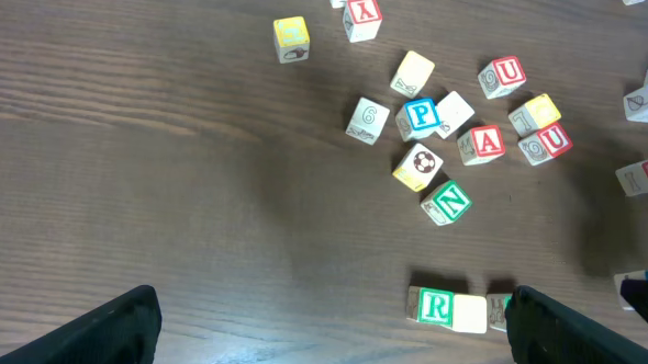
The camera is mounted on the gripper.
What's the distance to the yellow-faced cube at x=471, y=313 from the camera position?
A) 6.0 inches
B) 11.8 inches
B)
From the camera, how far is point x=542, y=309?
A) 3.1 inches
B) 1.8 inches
A)
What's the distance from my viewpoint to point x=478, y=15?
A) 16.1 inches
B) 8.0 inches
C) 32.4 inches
A)
